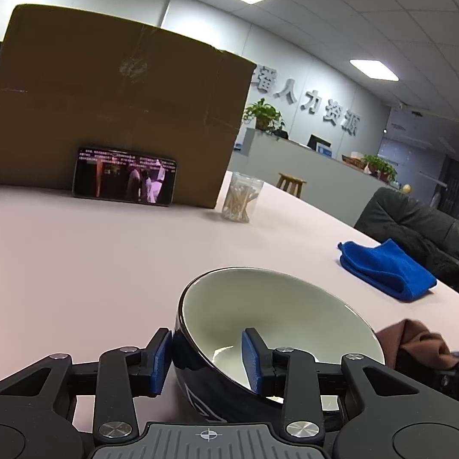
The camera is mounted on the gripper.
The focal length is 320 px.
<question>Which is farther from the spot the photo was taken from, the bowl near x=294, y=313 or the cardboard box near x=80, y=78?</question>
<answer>the cardboard box</answer>
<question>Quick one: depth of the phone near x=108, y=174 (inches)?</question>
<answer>18 inches</answer>
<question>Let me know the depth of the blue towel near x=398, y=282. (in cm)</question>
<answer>43 centimetres</answer>
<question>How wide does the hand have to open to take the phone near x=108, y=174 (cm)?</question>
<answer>8 centimetres</answer>
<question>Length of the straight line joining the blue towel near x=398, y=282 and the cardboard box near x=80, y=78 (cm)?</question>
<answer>57 centimetres</answer>
